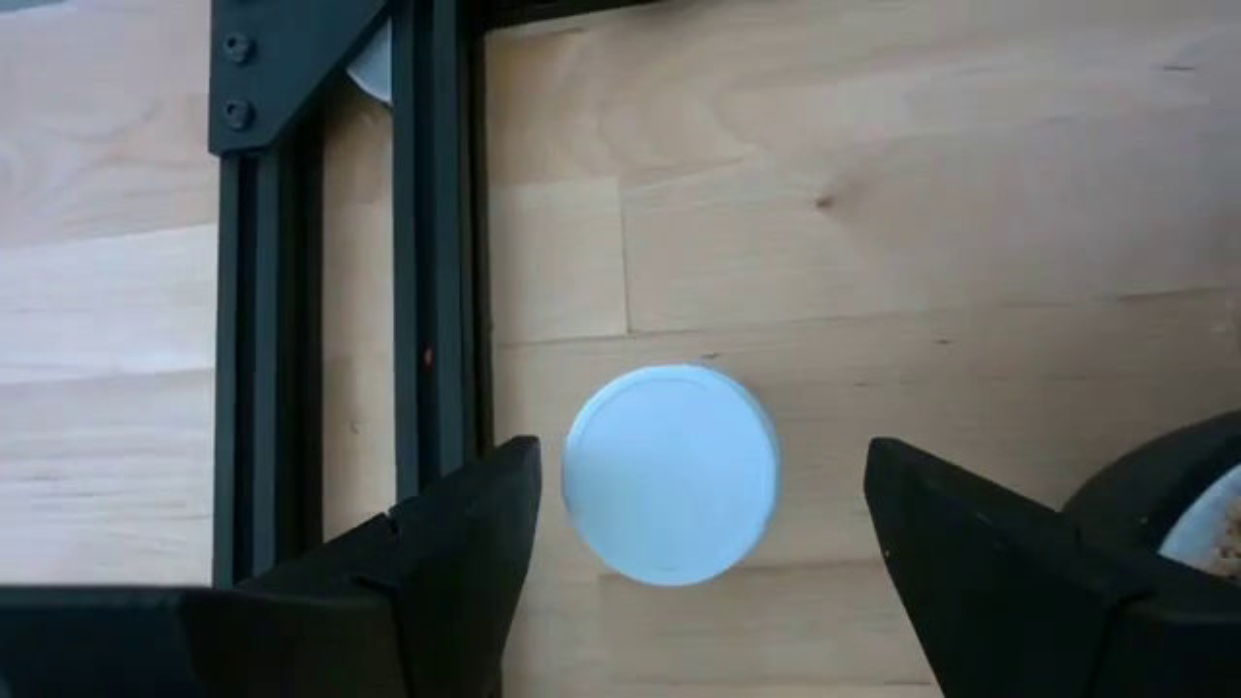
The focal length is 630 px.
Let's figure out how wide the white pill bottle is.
34 mm
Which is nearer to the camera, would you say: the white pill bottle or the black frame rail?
the white pill bottle
